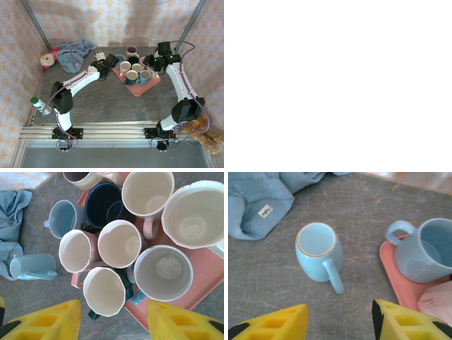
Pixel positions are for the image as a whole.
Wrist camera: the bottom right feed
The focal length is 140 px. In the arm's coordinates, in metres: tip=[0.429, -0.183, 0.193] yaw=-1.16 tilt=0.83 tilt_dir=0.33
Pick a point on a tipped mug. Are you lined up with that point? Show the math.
Tipped mug: pixel (319, 250)
Going straight down, the gripper lands at: (333, 309)
Error right in the picture ≈ -0.022 m
Error up in the picture ≈ 0.075 m
Picture right, in the arm's axes = (cos(yaw), sin(yaw)) = (cos(-1.16), sin(-1.16)) = (0.399, -0.917)
Picture up, in the arm's axes = (-sin(yaw), cos(yaw)) = (0.917, 0.399)
Move = error right · picture right + error up · picture up = -0.022 · (0.399, -0.917) + 0.075 · (0.917, 0.399) = (0.060, 0.050) m
New position = tip + move = (0.429, -0.183) + (0.060, 0.050) = (0.489, -0.133) m
Length of the move = √(0.060² + 0.050²) = 0.078 m
Lined up (within 0.02 m)? 0.078 ≥ 0.02, so no
